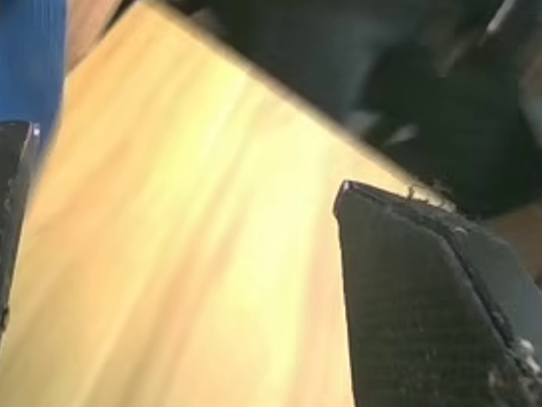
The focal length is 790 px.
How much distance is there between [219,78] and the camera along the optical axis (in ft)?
2.090

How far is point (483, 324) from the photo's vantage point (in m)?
0.073

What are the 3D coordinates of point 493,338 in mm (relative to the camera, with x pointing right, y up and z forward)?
(18, -11, 72)

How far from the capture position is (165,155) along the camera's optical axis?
543 millimetres

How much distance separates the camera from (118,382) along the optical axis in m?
0.382

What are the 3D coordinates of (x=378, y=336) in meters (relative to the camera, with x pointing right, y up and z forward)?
(0.012, -0.015, 0.094)

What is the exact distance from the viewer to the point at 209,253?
1.599 ft

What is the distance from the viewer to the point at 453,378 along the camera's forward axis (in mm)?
77

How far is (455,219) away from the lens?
0.085m

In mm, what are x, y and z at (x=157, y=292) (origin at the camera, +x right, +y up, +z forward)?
(-65, -50, 442)

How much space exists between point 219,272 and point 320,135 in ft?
0.647

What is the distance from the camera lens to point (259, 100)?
2.090 feet

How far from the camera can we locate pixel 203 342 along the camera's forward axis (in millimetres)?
429
